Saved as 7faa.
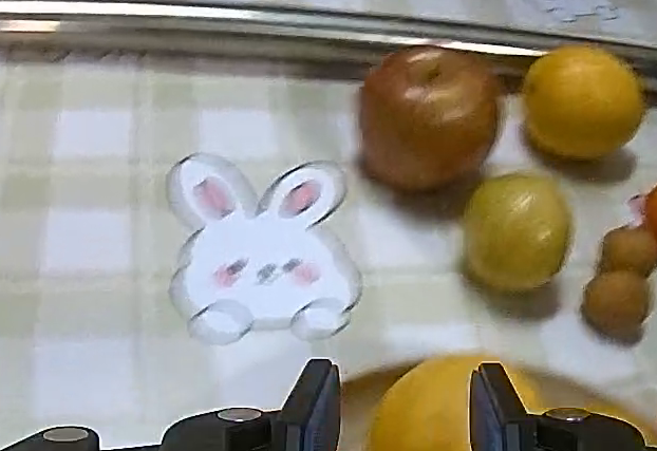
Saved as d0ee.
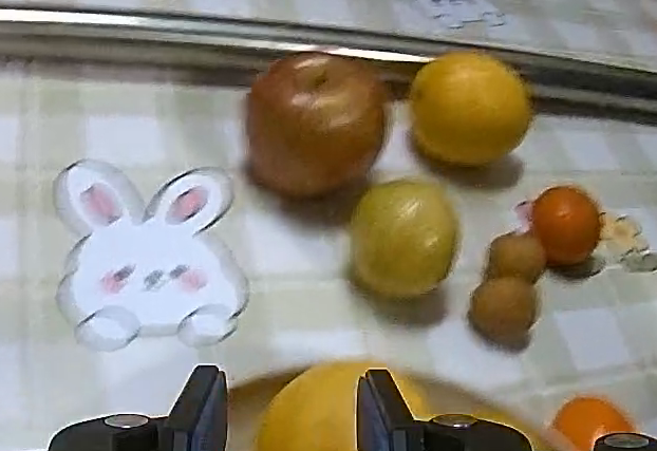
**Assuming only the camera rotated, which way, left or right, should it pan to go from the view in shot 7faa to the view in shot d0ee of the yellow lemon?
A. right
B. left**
A.

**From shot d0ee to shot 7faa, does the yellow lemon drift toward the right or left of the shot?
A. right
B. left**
A.

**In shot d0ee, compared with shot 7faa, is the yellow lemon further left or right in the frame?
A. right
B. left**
B.

